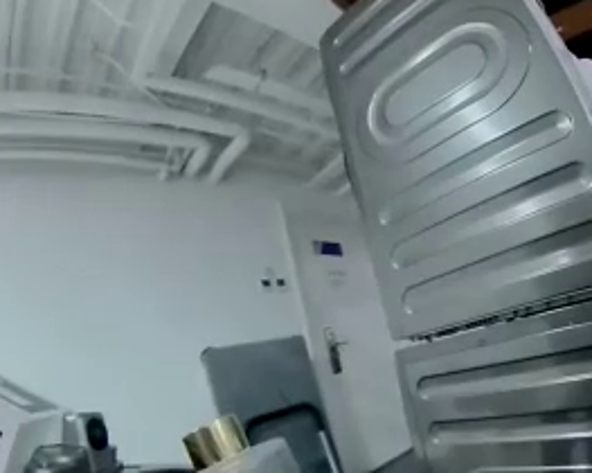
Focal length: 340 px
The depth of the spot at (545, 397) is 37.3 centimeters.
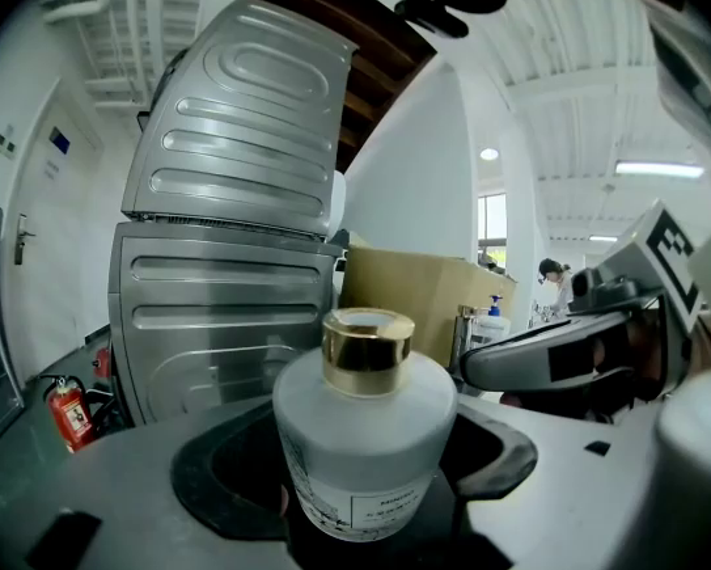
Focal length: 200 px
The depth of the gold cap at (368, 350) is 6.4 centimeters.
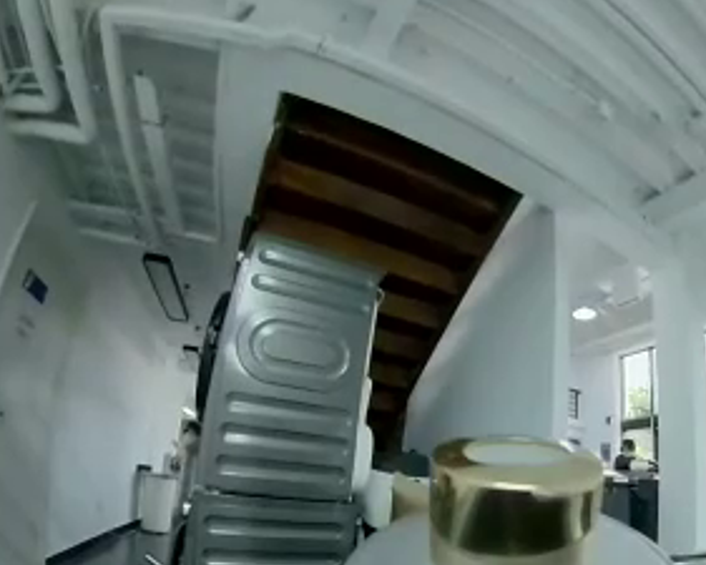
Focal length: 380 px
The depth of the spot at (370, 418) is 285.9 centimeters.
